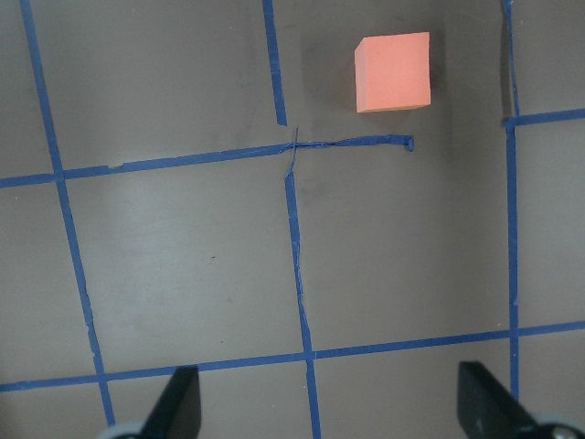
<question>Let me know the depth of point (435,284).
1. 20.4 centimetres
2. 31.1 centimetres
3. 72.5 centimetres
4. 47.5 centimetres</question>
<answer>4</answer>
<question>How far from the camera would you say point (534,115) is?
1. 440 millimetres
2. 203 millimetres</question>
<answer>1</answer>
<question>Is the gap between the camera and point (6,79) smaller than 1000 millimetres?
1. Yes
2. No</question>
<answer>1</answer>
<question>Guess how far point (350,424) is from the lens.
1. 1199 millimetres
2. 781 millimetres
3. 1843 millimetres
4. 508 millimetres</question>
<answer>4</answer>
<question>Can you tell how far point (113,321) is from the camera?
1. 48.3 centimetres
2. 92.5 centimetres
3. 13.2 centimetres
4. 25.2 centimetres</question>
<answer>1</answer>
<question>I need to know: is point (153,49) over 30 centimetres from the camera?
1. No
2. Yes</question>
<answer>2</answer>
